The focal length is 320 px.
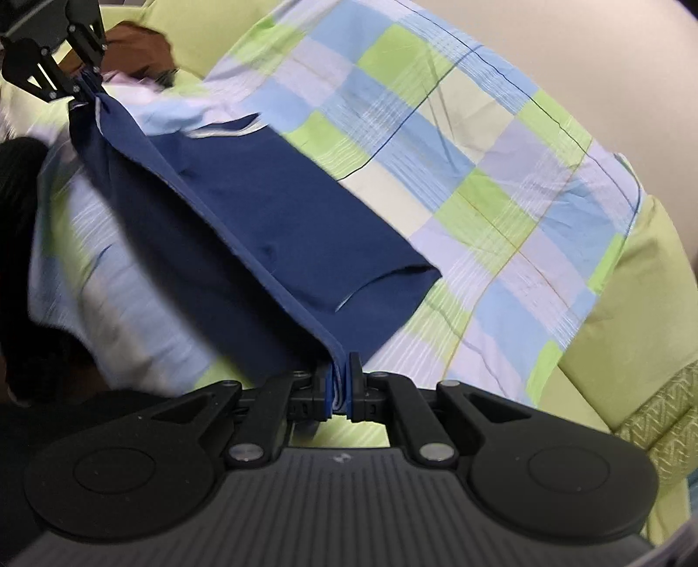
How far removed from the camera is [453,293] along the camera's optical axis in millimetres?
515

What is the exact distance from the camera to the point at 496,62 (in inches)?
21.22

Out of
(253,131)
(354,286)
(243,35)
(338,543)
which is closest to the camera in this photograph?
(338,543)

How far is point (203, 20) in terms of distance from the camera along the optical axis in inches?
26.64

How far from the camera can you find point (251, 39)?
2.096 feet

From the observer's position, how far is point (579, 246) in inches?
20.90

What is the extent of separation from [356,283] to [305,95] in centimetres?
51.1

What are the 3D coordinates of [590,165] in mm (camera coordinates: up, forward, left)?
(240, 504, -524)

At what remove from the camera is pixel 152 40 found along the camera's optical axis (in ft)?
1.67

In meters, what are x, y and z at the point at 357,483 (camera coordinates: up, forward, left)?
(-0.035, 0.048, -0.003)

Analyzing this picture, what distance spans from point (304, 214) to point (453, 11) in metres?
0.70

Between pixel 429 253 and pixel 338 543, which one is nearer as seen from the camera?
pixel 338 543

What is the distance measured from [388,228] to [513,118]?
39.2 centimetres

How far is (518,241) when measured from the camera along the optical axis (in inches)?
22.60

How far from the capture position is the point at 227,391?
7.9 cm

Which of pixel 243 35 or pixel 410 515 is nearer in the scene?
pixel 410 515

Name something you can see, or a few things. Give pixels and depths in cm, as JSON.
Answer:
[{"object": "sheet", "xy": [479, 175], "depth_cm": 59.4}, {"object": "green sofa seat", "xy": [620, 314], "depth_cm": 52.0}, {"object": "brown garment", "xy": [140, 48], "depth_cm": 48.3}, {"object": "shirt", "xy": [279, 209], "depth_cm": 42.0}]

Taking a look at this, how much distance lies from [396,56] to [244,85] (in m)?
0.37
